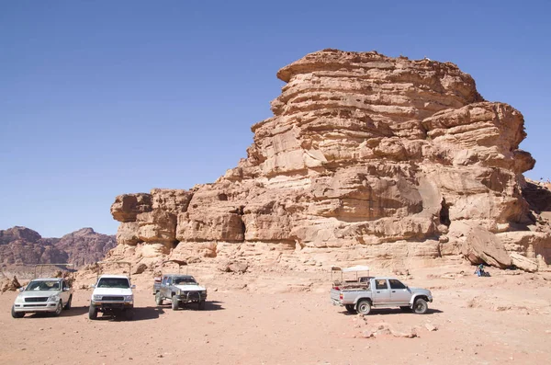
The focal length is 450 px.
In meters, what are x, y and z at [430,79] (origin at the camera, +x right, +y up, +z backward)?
(14.06, 9.34, -40.44)

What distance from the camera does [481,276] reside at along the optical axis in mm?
25703

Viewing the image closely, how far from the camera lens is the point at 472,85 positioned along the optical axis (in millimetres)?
43000

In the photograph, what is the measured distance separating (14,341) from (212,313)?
26.0 feet

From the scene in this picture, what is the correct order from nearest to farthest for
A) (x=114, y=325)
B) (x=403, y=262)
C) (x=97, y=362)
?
(x=97, y=362) < (x=114, y=325) < (x=403, y=262)

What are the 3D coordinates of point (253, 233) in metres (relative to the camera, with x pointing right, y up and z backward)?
(-1.78, -4.06, -35.12)

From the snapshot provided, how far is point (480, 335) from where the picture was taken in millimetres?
13258

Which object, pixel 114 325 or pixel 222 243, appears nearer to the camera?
pixel 114 325

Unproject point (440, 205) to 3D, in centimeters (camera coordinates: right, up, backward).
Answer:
(1194, -166, -3225)

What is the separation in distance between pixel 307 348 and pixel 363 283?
6.87 meters

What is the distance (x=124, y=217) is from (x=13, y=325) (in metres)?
32.7

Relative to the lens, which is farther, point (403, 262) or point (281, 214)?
point (281, 214)

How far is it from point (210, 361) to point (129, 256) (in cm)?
3660

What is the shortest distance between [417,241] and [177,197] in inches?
998

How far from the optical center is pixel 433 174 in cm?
3372

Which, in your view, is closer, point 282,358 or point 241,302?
point 282,358

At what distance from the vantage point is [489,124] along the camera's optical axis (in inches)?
1336

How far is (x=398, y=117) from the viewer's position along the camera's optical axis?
3925cm

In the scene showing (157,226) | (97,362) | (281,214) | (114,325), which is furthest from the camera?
(157,226)

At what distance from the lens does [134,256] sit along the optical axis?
4422 centimetres

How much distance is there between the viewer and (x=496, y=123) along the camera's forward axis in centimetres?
3422

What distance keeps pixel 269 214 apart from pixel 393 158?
10507mm

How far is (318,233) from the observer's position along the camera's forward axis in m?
31.2
